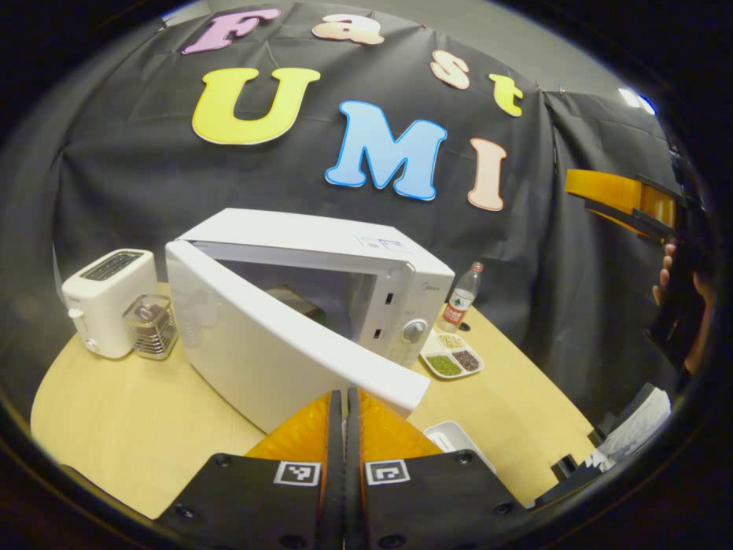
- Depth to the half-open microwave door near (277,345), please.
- 173 mm.
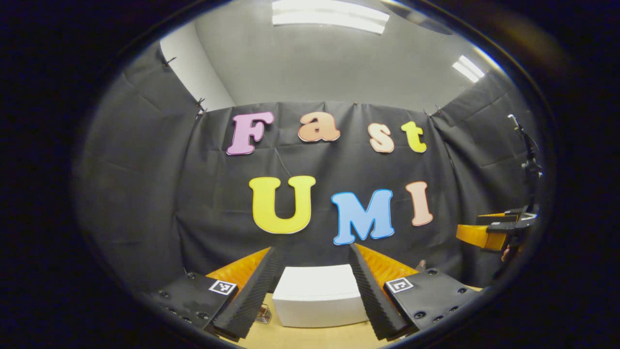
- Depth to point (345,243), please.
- 713 mm.
